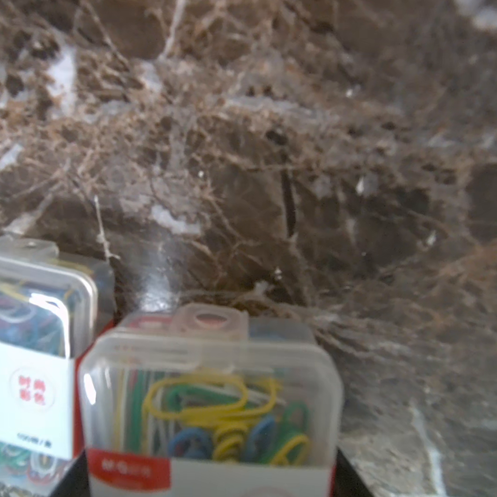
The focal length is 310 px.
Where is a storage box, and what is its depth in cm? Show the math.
Pixel: (223, 441)
Endpoints: (83, 421), (339, 421)
Apparent size = 339 - 83 = 256 px
Real size: about 5.0 cm
Depth = focal length * real size / apparent size = 310 * 5.0 / 256 = 6.1 cm
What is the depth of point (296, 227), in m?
0.09
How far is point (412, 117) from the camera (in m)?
0.07
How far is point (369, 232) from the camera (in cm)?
8.2
